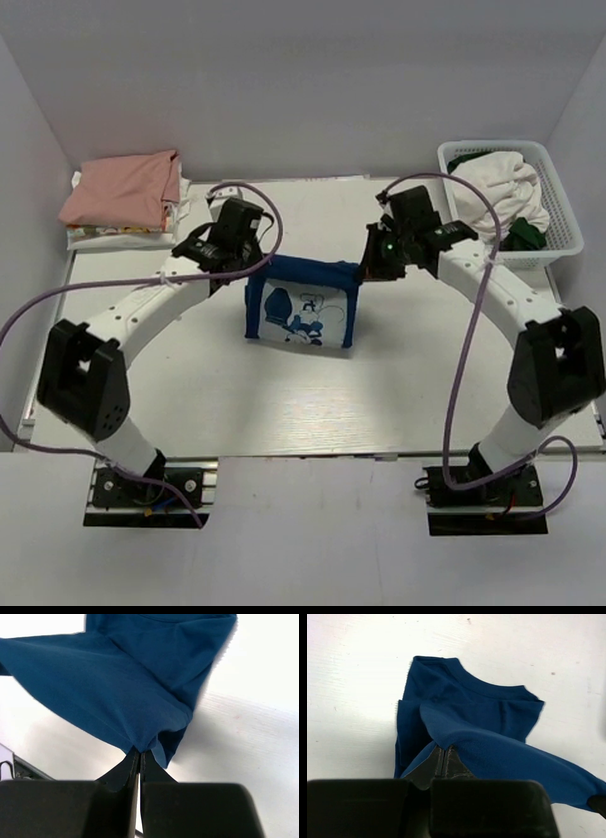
i need the depth for the spot at pixel (254,651)
[A] 4.8 centimeters
[B] 10.3 centimeters
[C] 22.2 centimeters

C

What depth would a depth sensor at the camera report for the spot at pixel (233,761)?
[A] 26.7 centimeters
[B] 54.2 centimeters
[C] 110.0 centimeters
[D] 223.3 centimeters

A

The spot at pixel (62,807) or the spot at pixel (198,683), which one's closer?
[A] the spot at pixel (198,683)
[B] the spot at pixel (62,807)

B

